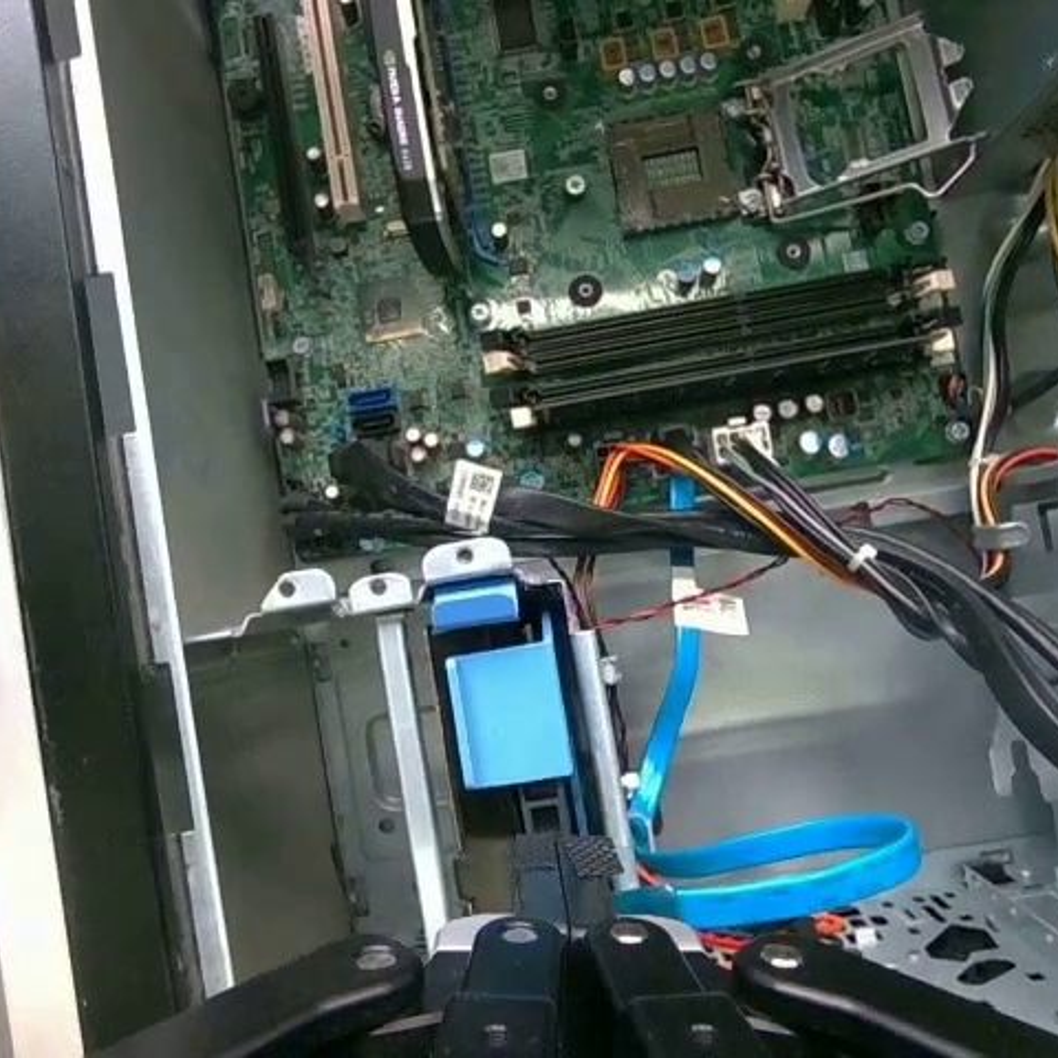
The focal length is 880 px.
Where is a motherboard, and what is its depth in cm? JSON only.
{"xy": [554, 230], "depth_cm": 31.6}
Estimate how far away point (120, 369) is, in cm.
16.7
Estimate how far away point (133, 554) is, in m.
0.17
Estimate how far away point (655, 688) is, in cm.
32.2
